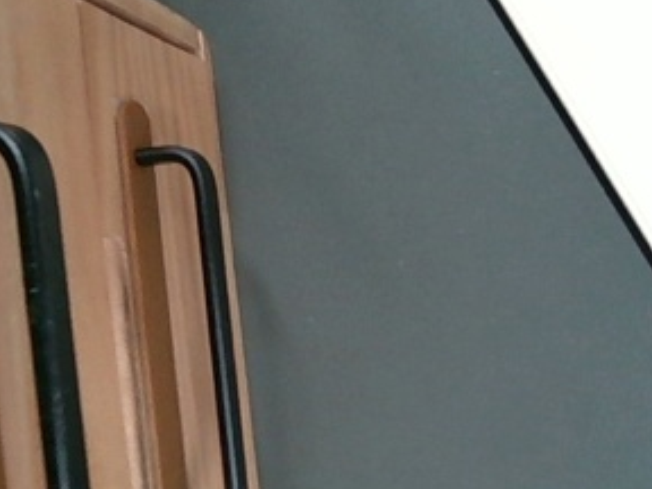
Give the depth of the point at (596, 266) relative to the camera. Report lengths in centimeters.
About 45 centimeters

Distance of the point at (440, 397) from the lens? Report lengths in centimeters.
About 47 centimeters

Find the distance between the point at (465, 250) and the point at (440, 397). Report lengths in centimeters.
About 8 centimeters

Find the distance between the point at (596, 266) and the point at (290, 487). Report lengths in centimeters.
About 20 centimeters

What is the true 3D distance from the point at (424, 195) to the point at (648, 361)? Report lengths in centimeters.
About 14 centimeters

